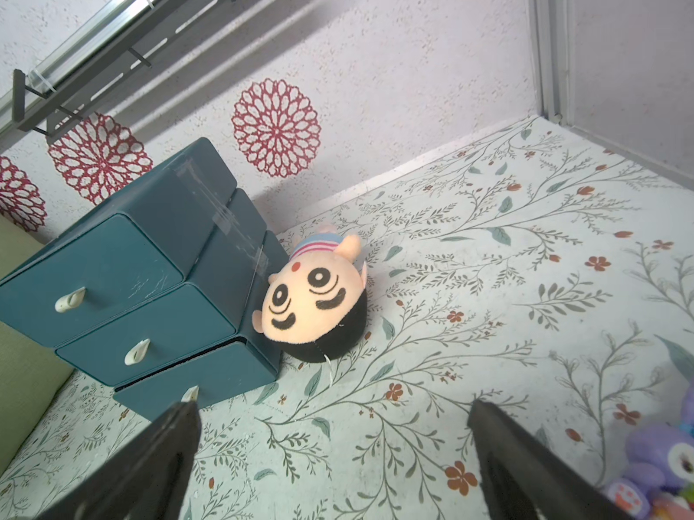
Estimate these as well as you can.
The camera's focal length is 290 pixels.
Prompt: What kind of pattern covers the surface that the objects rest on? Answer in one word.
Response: Floral

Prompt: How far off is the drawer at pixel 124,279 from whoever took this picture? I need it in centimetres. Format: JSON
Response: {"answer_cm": 24.7}

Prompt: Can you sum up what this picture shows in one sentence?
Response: A robot's gripper faces a flower-patterned surface with a small teal chest of drawers, a plush toy with a cartoon face and a purple toy at the right edge.

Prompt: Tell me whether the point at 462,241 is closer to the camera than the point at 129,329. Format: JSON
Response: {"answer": false}

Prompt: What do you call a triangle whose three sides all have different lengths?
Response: A scalene triangle

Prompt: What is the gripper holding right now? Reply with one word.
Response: Nothing

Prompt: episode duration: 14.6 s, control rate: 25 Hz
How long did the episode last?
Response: The episode lasted 14.6 seconds.

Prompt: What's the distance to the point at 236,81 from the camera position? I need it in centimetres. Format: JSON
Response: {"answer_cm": 51.6}

